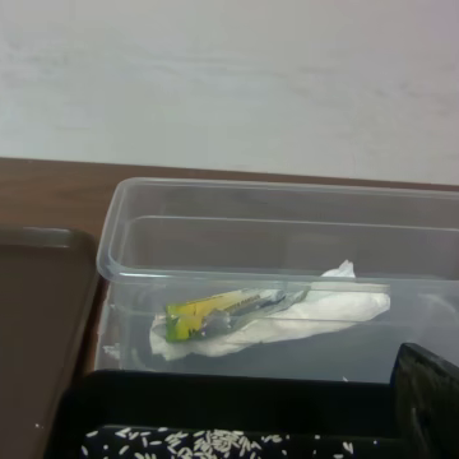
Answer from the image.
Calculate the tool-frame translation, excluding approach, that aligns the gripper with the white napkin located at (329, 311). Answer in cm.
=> Aligning the claw with the white napkin located at (329, 311) in gripper coordinates takes 8.9 cm right and 8.0 cm down.
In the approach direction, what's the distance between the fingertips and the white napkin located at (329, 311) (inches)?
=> About 5.4 in, forward only.
